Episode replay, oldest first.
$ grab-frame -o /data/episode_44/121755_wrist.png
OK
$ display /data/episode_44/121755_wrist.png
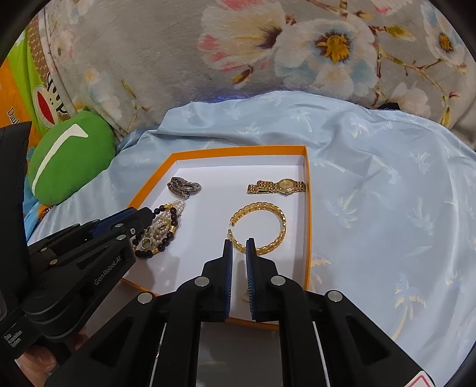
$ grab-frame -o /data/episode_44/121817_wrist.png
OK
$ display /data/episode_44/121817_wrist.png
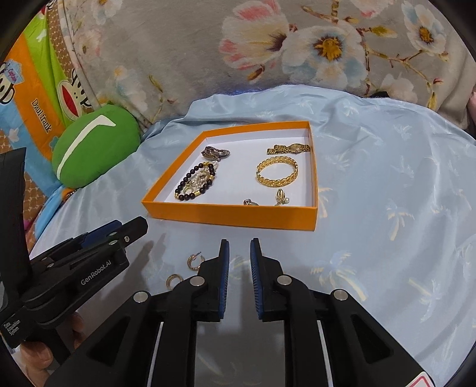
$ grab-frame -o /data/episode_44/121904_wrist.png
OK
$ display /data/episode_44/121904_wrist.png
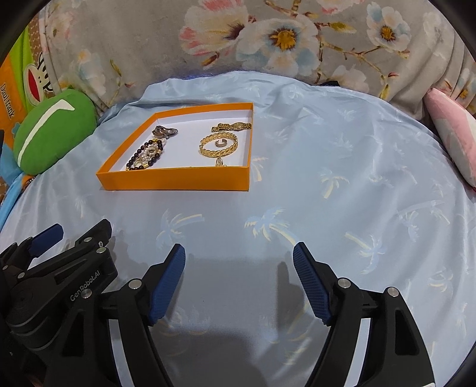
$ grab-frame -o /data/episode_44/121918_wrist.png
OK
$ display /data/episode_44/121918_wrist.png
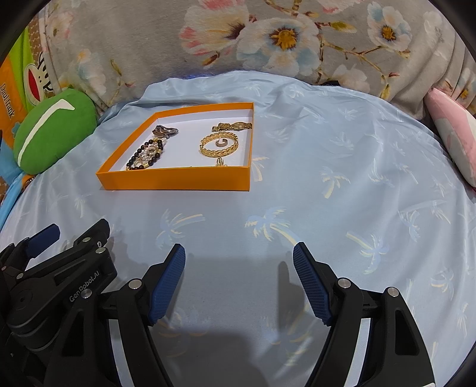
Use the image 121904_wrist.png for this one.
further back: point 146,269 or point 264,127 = point 264,127
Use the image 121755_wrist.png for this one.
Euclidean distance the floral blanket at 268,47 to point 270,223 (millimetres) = 314
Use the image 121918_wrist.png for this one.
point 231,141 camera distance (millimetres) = 266
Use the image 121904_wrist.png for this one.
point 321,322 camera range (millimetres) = 99
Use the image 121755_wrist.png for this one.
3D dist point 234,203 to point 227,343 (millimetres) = 146
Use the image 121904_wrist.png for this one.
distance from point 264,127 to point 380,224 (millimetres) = 233
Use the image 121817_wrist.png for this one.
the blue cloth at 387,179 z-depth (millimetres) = 180
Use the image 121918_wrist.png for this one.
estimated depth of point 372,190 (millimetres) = 181
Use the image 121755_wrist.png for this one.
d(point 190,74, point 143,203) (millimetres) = 292
